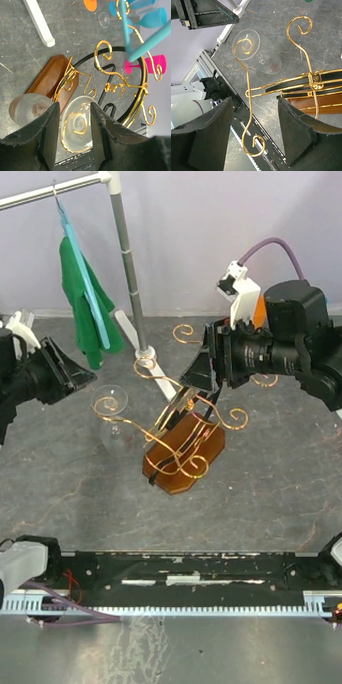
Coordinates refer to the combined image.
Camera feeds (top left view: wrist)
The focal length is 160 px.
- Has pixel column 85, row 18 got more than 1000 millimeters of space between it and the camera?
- No.
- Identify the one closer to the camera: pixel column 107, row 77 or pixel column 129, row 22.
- Pixel column 107, row 77.
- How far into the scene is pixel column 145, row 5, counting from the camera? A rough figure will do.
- 558 millimeters.
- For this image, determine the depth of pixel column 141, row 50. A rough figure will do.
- 129 millimeters.
